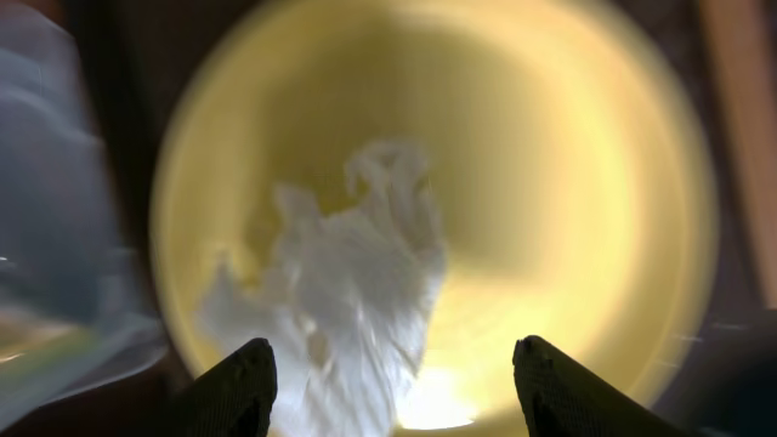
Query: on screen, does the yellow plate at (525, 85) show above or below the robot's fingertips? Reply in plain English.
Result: The yellow plate at (525, 85) appears above the robot's fingertips in the frame.
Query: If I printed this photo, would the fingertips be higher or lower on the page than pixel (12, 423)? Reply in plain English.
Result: The fingertips are higher in the photo.
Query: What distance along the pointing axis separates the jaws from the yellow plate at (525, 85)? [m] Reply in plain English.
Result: The fingertips would draw even with the yellow plate at (525, 85) after a forward move of 0.082 meters.
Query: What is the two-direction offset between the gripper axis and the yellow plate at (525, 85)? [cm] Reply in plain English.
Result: The in-plane displacement from the gripper axis to the yellow plate at (525, 85) amounts to 5.0 centimeters right and 5.3 centimeters up.
